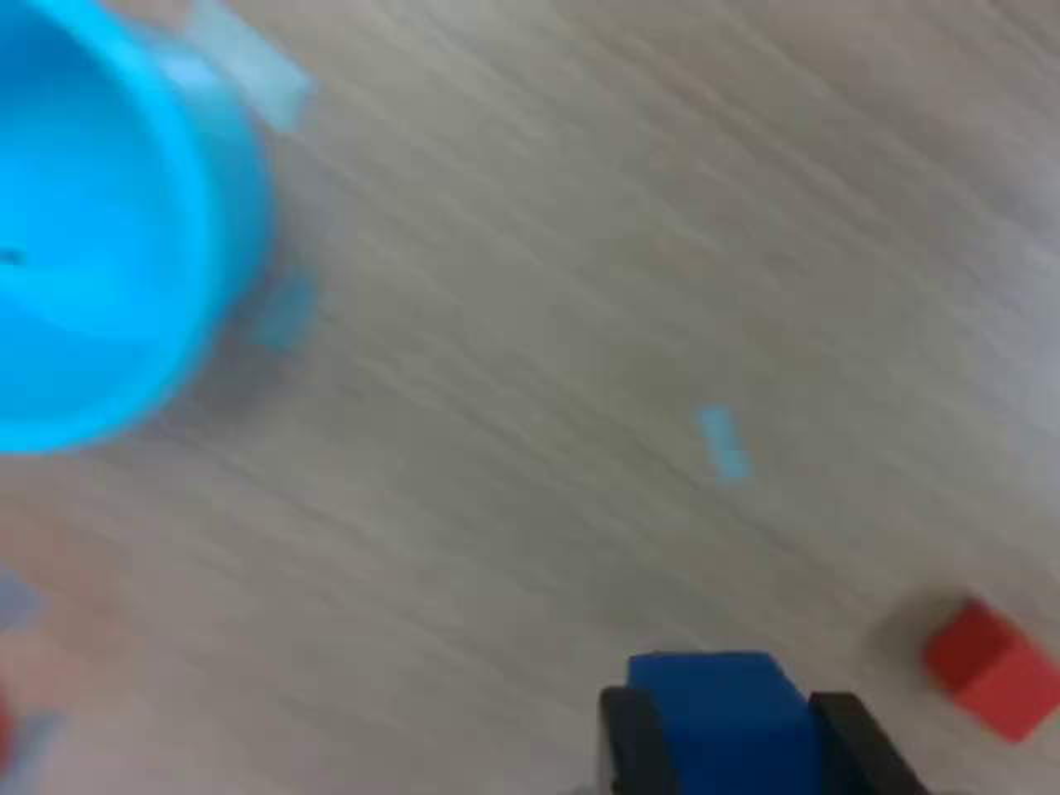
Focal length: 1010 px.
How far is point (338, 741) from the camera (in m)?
0.32
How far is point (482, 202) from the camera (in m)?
0.27
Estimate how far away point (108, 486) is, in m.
0.30
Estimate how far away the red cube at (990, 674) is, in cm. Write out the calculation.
Real size ≈ 2.5 cm
Edges: (961, 704), (1027, 638)
Apparent size = √((1027 − 961)² + (704 − 638)²) = 93 px
Distance from the camera = focal length × real size / apparent size = 1010 × 2.5 / 93 = 27.2 cm
